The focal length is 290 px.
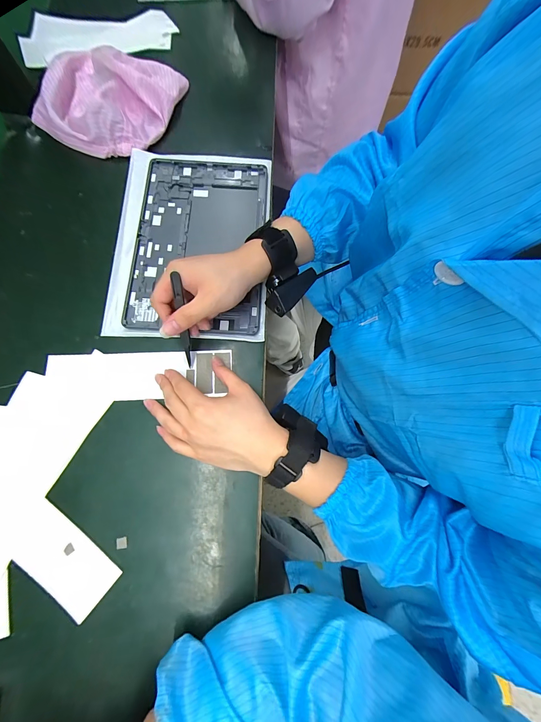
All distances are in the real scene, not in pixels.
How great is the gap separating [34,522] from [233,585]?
221 millimetres

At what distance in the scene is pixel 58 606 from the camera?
29.4cm

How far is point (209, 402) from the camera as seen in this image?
0.29 meters

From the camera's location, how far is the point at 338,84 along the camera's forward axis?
0.56 m

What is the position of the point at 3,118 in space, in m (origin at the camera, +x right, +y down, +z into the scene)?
(-0.398, -0.362, 0.432)

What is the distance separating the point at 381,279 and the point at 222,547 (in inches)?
12.34

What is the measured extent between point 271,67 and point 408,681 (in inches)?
34.77

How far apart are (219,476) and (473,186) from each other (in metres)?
0.33

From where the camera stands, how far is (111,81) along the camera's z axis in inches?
16.77

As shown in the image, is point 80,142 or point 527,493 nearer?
point 527,493

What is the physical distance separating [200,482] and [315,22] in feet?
2.47

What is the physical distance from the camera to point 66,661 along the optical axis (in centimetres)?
28.4

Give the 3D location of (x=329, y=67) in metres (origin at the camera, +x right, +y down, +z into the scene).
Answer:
(0.116, -0.580, 0.574)

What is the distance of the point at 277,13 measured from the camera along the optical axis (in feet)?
1.51

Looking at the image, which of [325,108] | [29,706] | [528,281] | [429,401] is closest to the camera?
[528,281]

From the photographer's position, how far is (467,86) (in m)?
0.19

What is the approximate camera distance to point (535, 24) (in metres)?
0.15

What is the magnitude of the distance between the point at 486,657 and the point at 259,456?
0.805 ft

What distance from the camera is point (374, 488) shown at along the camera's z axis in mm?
279

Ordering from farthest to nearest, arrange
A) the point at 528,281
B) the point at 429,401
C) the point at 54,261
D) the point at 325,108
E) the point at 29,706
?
the point at 325,108 → the point at 54,261 → the point at 29,706 → the point at 429,401 → the point at 528,281

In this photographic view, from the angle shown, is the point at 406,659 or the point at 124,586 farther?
the point at 124,586

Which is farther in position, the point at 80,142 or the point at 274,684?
the point at 80,142

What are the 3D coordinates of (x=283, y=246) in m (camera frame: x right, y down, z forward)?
(0.015, -0.126, 0.320)
